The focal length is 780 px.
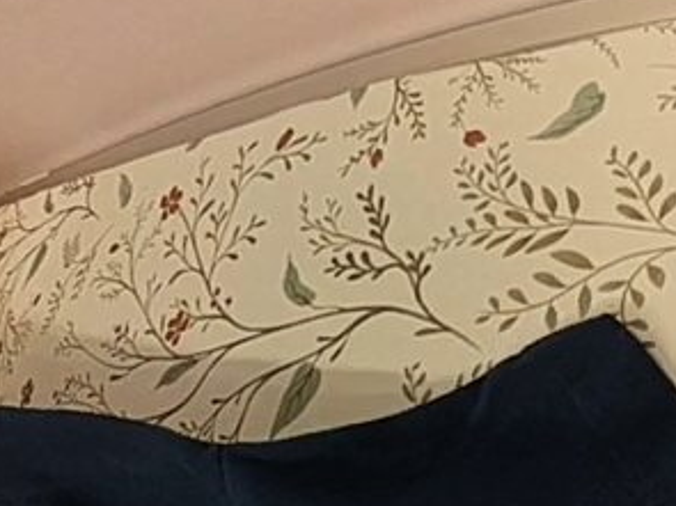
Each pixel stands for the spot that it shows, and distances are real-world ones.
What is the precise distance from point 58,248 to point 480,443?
1.117 ft

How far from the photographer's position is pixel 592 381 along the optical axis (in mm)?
192

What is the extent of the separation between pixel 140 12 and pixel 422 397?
23.5 centimetres

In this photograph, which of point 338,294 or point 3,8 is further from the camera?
point 3,8

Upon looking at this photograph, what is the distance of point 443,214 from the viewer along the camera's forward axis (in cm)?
25.9

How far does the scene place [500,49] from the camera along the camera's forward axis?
0.28 metres

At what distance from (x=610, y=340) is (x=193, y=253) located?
21.3 cm

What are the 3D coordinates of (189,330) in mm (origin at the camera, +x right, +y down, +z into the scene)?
(-64, 32, 333)

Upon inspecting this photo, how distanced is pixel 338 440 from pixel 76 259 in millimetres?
262

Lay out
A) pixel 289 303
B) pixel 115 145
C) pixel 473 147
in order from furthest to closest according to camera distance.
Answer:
pixel 115 145, pixel 289 303, pixel 473 147

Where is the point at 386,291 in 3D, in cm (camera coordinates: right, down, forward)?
(1.6, 1.3, 26.2)

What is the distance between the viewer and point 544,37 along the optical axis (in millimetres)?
269

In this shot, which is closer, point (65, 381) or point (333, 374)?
point (333, 374)

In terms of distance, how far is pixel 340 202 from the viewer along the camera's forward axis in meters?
0.30

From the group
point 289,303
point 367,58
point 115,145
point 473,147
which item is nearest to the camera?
point 473,147

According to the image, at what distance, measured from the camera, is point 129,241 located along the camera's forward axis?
0.40 m

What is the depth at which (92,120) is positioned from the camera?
1.562 ft

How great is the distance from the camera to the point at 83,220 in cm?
45.4

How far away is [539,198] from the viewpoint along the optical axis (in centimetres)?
23.4

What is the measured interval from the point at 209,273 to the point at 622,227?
0.613 feet

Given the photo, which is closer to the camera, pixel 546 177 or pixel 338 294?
pixel 546 177

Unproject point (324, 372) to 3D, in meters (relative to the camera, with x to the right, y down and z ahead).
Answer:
(-0.005, 0.041, 0.267)

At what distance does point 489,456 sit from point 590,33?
0.15 meters
